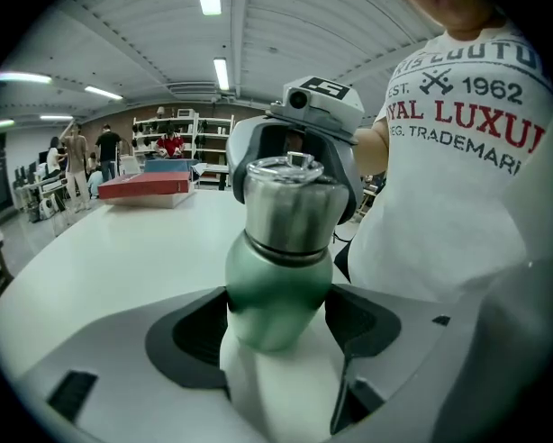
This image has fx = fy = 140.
Query: How much larger is the depth of the spot at (241, 333) than that of the green bottle at (278, 288)? Reply in plain English.
Result: 25 millimeters, approximately.
Query: Is the steel lid at (292, 203) further back in the scene than the spot at (325, 289)?
Result: no
Query: Distance from camera: which is greater, the spot at (295, 229) or the spot at (194, 162)? Reply in plain English.
Result: The more distant is the spot at (194, 162).
Query: i need the depth for the spot at (259, 249)
Reply in plain English.
Result: It's 77 millimeters away.
Query: How far off is the green bottle at (278, 288) from the spot at (241, 333)? Reply in plain English.
Result: approx 74 millimeters
